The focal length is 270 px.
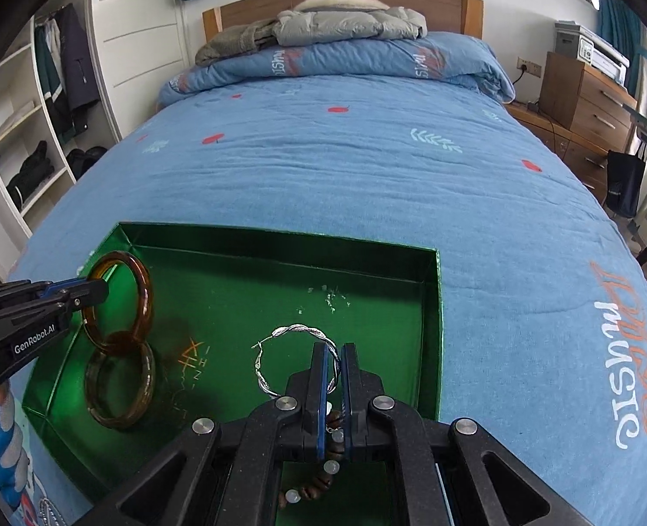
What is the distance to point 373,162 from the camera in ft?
1.056

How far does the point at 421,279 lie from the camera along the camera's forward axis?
17.7 cm

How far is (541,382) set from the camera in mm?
122

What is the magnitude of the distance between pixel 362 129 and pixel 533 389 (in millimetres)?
422

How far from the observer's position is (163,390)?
14.0cm

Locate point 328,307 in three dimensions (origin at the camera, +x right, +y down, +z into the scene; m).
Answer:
(0.003, 0.029, 0.177)

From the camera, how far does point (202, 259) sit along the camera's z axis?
213mm

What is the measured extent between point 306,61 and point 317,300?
1028mm

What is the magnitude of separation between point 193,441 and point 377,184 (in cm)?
28.3

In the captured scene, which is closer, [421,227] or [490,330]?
[490,330]

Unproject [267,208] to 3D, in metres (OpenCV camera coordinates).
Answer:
(-0.056, -0.055, 0.261)

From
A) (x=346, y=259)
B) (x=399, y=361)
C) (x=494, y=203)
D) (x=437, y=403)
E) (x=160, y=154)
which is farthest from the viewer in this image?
(x=160, y=154)

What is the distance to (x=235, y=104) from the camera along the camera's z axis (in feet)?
2.064

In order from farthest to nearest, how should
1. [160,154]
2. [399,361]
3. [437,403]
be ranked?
[160,154]
[399,361]
[437,403]

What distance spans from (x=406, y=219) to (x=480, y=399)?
0.168 meters

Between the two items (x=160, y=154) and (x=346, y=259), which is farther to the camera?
(x=160, y=154)

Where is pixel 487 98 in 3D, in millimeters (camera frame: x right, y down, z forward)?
(602, -635, 726)

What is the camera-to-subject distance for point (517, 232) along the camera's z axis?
8.73 inches

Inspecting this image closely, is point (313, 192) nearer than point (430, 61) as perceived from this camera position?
Yes

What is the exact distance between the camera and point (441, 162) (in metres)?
0.324

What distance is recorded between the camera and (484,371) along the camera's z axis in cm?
13.7

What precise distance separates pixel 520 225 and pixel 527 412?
0.647ft

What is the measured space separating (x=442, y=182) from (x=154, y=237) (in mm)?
317
